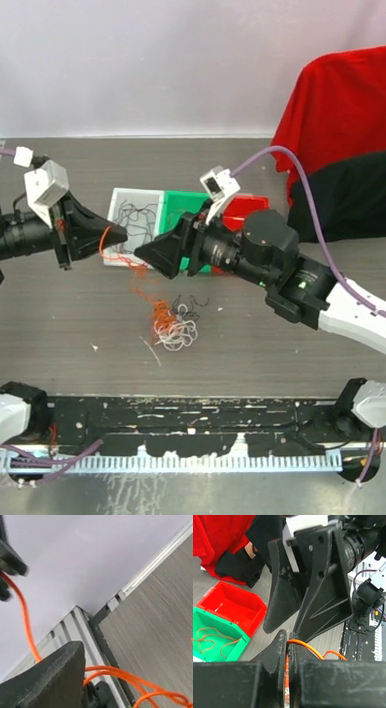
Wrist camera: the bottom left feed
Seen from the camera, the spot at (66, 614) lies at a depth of 80.6 centimeters.
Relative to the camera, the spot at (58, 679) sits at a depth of 11.5 centimeters.
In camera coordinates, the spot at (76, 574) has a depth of 75.9 centimeters.
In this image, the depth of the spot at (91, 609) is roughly 81.5 centimeters.
